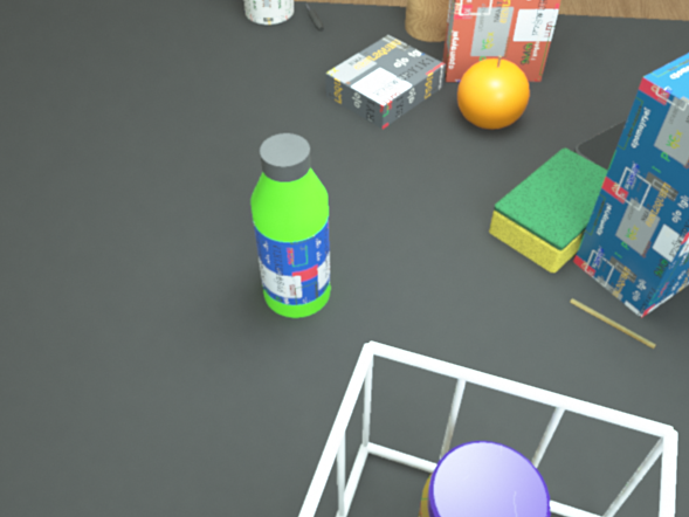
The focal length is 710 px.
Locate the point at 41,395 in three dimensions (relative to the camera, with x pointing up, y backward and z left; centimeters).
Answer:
(-9.2, -47.0, 20.4)

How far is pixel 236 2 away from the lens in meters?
0.794

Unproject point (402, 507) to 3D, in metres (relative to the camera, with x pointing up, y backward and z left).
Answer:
(-0.148, -0.423, -0.035)

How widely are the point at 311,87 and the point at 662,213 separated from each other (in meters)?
0.362

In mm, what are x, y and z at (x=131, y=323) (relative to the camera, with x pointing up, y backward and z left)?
(-47, -509, 155)

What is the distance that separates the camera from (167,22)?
0.768 m

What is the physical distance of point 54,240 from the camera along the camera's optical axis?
561 mm

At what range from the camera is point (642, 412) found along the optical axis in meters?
0.463

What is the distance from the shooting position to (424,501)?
346mm

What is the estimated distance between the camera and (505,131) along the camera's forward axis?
646 mm

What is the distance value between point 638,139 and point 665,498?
22.6 centimetres

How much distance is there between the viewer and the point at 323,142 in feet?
2.092

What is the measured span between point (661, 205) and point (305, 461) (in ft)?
0.900

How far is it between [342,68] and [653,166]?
31.9cm

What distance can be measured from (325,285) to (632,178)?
215 millimetres

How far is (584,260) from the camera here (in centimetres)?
53.3

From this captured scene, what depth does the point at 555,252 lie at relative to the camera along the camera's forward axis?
52.1cm
